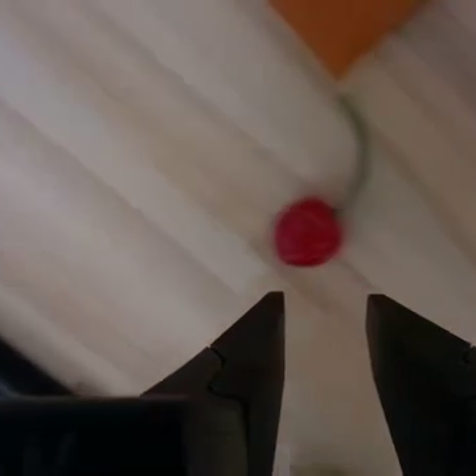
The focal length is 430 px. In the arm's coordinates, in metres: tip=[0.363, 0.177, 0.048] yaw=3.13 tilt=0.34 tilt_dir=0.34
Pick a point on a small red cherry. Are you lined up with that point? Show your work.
Small red cherry: at (308, 229)
Going straight down, the gripper lands at: (369, 226)
Gap right in the picture ≈ -0.018 m
Gap up in the picture ≈ 0.004 m
Picture right, in the arm's axes = (cos(yaw), sin(yaw)) = (cos(3.13), sin(3.13)) = (-1.000, 0.012)
Picture up, in the arm's axes = (-sin(yaw), cos(yaw)) = (-0.012, -1.000)
Move = gap right * picture right + gap up * picture up = -0.018 * (-1.000, 0.012) + 0.004 * (-0.012, -1.000) = (0.018, -0.004) m
Goal = tip + move = (0.363, 0.177) + (0.018, -0.004) = (0.381, 0.173) m
Distance to move = sqrt(0.018^2 + (-0.004)^2) = 0.018 m
Lined up (within 0.02 m)? 0.018 < 0.02, so yes
